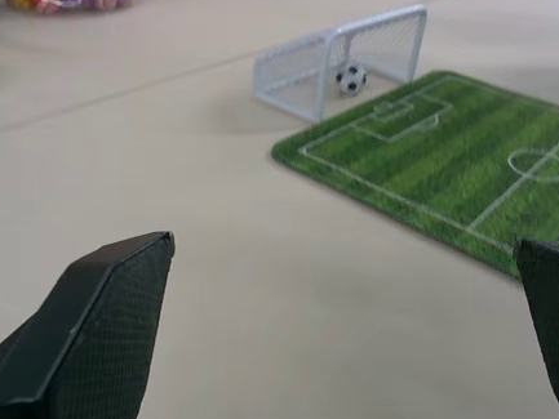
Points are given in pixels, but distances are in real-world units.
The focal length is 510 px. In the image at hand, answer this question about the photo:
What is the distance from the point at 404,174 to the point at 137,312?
20.6 cm

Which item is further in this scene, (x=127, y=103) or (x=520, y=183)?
(x=127, y=103)

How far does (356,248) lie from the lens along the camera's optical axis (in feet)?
0.717

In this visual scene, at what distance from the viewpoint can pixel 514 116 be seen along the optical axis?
1.074 feet

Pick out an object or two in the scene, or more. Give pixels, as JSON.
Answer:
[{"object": "fine mesh texture", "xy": [110, 356]}]

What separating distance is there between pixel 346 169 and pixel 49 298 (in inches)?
8.38

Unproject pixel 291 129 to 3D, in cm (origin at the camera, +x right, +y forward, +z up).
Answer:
(0.7, 31.6, 4.9)

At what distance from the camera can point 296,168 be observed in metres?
0.272

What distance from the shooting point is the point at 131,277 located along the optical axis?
0.081m

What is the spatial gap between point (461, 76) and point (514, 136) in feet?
0.336

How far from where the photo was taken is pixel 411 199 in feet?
0.809

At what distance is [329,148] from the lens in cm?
29.0

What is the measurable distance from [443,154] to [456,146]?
0.014 metres

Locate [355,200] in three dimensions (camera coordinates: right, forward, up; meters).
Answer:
(0.037, 0.248, 0.004)

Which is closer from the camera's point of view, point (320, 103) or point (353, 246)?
point (353, 246)

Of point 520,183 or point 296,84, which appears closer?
point 520,183

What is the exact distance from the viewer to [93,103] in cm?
34.8

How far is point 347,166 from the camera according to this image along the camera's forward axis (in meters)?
0.273
